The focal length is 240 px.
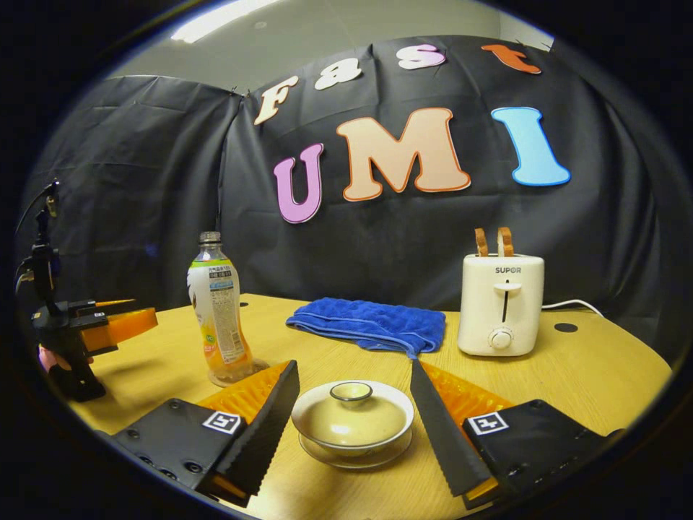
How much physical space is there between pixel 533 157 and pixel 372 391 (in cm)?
71.5

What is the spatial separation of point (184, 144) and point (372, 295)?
131.2cm

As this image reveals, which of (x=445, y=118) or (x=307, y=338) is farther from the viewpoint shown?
(x=445, y=118)

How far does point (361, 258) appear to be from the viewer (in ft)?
2.527

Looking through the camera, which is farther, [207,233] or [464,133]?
[464,133]

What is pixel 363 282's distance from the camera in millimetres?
780

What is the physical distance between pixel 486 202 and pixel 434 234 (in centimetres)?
18.8

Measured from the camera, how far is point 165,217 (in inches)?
33.71

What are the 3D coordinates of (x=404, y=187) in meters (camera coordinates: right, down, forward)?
(0.174, -0.251, 0.649)

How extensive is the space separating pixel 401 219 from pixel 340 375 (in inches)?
21.09

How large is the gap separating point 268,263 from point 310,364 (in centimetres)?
77.2

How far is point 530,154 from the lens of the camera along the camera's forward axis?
16.66 inches

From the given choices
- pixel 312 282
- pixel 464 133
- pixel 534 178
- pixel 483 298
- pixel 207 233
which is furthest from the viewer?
pixel 312 282

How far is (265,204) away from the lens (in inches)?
39.80

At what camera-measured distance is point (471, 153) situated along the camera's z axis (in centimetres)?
52.9

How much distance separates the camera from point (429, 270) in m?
0.655

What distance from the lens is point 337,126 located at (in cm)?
74.5

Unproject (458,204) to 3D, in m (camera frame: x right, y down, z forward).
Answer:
(0.315, -0.179, 0.577)

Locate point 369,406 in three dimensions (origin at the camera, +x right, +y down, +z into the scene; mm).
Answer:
(15, 119, 134)

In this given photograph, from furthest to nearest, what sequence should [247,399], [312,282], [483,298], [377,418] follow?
[312,282]
[483,298]
[377,418]
[247,399]

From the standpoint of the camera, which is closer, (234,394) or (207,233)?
(234,394)

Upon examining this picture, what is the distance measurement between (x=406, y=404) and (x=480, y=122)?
30.82 inches

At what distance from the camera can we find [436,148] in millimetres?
577
